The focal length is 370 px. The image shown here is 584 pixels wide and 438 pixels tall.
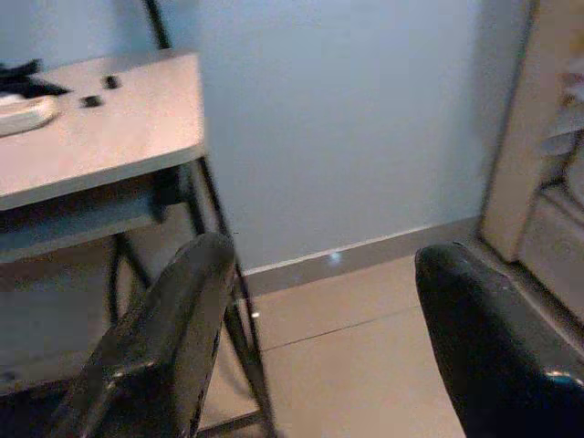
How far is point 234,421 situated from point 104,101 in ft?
2.201

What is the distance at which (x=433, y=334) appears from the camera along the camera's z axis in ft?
0.300

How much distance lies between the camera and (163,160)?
30.9 cm

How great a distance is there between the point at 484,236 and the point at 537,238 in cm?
18.2

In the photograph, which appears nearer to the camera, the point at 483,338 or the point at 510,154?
the point at 483,338

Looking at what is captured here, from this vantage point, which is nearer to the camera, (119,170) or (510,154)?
(119,170)

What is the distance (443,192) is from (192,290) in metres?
0.984

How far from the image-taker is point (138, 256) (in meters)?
0.850

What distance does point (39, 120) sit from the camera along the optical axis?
0.395 meters

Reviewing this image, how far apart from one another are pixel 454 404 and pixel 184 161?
0.283m

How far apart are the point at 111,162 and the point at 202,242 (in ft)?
0.834

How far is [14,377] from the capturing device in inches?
22.78

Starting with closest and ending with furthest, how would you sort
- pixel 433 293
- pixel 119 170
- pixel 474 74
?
pixel 433 293, pixel 119 170, pixel 474 74

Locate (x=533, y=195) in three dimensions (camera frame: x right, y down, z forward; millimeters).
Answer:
(545, -58, 839)

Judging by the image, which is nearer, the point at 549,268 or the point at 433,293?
the point at 433,293

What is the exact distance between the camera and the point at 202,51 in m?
0.643

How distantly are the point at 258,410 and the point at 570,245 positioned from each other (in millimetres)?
755

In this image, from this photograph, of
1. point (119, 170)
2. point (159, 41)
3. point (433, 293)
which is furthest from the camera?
point (159, 41)

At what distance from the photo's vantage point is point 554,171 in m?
0.796

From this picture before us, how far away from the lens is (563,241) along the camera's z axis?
80.5cm

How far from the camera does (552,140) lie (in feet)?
2.472

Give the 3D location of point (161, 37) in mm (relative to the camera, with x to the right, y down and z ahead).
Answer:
(-213, -294, 587)

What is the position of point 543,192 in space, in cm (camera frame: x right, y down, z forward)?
(55.7, -6.3, 82.3)
